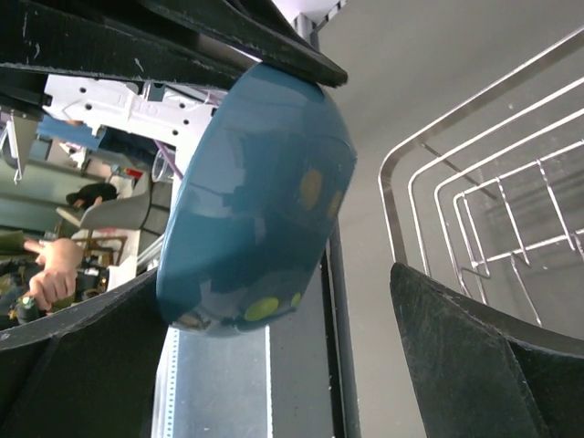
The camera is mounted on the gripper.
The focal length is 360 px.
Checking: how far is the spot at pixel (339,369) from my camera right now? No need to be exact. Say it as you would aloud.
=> forty-three centimetres
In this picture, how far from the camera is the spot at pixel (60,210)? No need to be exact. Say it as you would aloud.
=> four hundred twenty-two centimetres
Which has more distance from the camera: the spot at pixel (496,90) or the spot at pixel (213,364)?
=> the spot at pixel (213,364)
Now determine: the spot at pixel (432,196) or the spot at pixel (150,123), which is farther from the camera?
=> the spot at pixel (150,123)
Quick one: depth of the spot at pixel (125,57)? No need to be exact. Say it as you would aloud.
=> eleven centimetres
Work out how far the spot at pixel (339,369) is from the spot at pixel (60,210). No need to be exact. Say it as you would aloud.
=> four hundred seventy-four centimetres
